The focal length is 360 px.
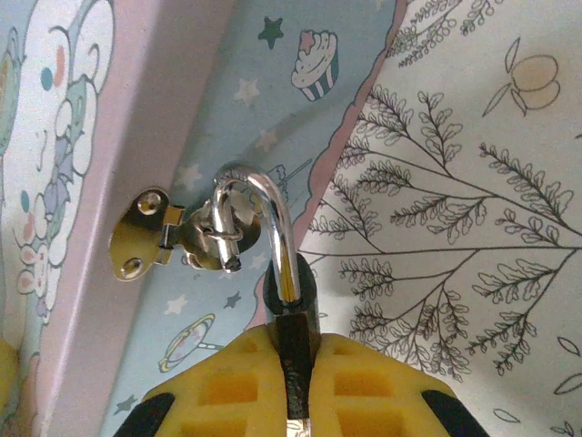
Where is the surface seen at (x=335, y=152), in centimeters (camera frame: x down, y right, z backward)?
(-2.2, 1.4, -11.7)

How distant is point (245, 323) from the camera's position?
121 millimetres

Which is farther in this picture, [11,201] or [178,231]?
[11,201]

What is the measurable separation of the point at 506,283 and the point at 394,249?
31mm

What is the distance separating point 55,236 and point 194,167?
0.120ft

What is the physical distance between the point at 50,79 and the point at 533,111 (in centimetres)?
11.9

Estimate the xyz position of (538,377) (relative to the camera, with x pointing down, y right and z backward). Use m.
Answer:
(0.038, 0.059, -0.085)

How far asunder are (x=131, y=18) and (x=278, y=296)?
0.062 metres

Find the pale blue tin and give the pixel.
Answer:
(264, 109)

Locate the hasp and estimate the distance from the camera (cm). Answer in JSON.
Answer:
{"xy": [145, 241], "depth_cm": 7.7}

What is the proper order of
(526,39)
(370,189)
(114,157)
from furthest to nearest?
(370,189), (526,39), (114,157)

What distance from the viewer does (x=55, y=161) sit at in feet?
0.269

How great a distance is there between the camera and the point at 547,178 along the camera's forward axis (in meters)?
0.085

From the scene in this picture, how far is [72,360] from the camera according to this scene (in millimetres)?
78

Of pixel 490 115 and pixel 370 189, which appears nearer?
pixel 490 115

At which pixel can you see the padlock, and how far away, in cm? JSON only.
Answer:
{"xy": [291, 309], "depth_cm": 7.8}

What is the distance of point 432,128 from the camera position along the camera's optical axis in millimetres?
102

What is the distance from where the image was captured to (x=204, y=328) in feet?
0.347

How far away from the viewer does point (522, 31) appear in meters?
0.088

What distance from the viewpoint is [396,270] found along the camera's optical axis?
10.8cm
